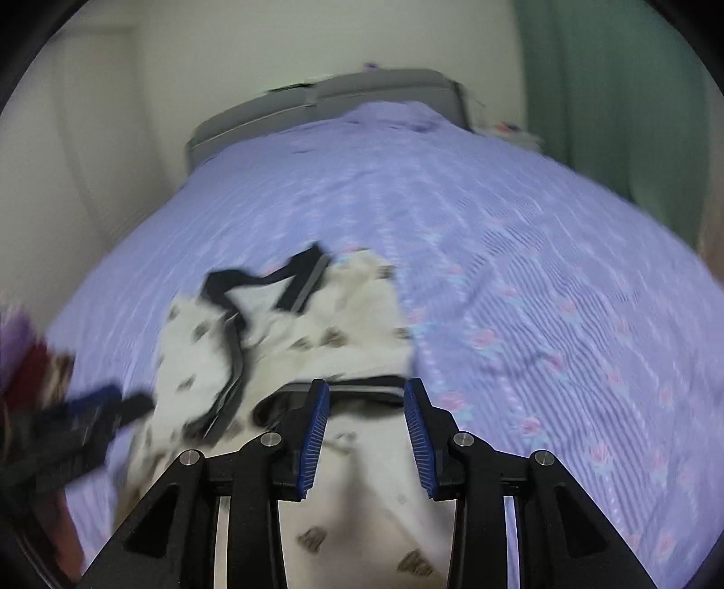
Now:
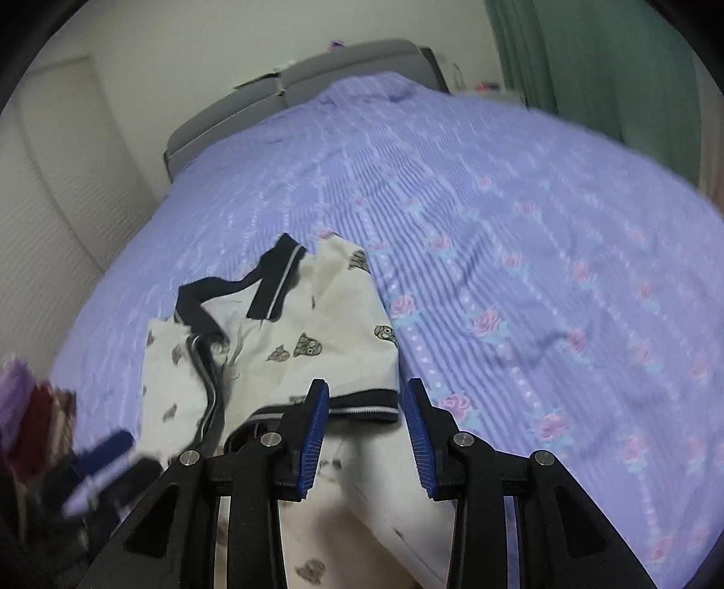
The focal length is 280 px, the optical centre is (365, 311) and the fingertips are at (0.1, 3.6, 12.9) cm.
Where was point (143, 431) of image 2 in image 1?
[154, 397]
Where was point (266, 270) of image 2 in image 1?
[297, 270]
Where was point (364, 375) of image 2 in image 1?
[380, 366]
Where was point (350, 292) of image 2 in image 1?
[374, 298]
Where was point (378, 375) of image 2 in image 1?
[393, 366]
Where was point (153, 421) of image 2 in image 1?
[168, 388]
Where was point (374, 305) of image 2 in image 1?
[394, 312]
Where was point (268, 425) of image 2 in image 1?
[293, 398]
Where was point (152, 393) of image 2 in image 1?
[169, 362]
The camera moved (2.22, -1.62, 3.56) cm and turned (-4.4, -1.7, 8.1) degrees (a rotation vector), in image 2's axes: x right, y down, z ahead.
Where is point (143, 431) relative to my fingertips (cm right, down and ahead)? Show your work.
Match in image 1: (154, 397)
Lens distortion: too large to triangulate
Depth ≈ 19.2 cm
Right of the camera ≈ -22.0 cm
Down from the camera ≈ 11.8 cm
From the fingertips = (right, down, depth) − fingertips = (-22.0, 11.8, 19.2) − (0.1, 3.6, 12.9) = (-22.1, 8.2, 6.3) cm
Between the fingers? no
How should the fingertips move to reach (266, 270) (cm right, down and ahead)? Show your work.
Match in image 1: (297, 270)
Lens distortion: too large to triangulate
Depth ≈ 26.3 cm
Right of the camera ≈ -9.8 cm
Down from the camera ≈ -4.1 cm
From the fingertips = (right, down, depth) − fingertips = (-9.8, -4.1, 26.3) − (0.1, 3.6, 12.9) = (-9.9, -7.7, 13.4) cm
Between the fingers? no
